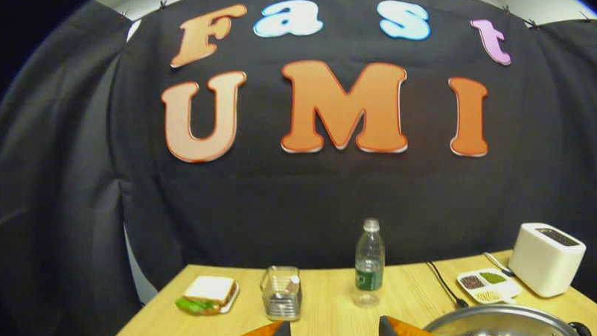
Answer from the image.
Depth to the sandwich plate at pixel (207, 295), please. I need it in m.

around 0.434 meters

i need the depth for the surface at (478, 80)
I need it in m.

around 0.619 meters

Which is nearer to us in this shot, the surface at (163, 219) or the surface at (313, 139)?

the surface at (313, 139)

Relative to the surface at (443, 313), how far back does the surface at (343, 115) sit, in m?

around 0.334 meters

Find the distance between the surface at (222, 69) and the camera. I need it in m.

around 0.717 meters

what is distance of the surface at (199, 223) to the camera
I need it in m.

around 0.775 meters

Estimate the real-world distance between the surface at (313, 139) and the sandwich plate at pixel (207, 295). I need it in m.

around 0.544 meters

